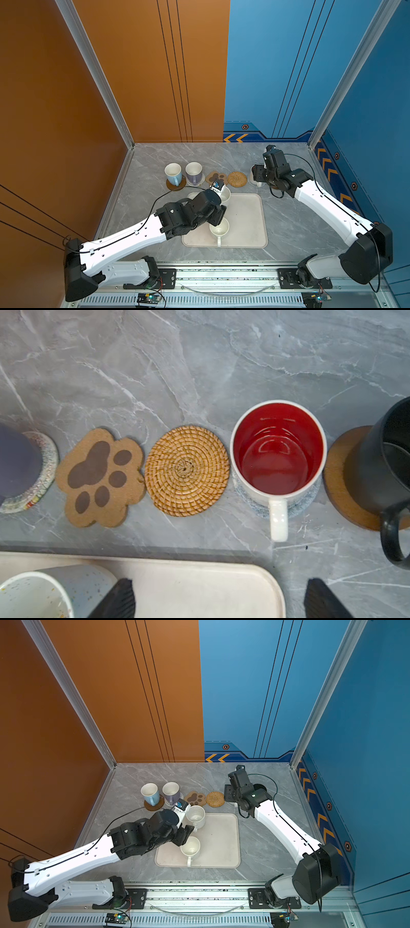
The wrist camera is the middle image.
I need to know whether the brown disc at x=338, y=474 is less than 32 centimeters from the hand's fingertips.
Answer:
Yep
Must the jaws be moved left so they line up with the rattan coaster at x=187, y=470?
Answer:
Yep
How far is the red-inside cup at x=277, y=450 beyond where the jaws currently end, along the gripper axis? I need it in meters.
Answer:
Approximately 0.207 meters.
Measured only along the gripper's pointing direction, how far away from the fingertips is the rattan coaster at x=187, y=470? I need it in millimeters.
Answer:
Roughly 212 millimeters ahead of the tips.
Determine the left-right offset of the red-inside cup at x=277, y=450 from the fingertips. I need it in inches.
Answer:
2.6 inches right to line up with the red-inside cup at x=277, y=450.
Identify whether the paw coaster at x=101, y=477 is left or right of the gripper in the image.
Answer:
left
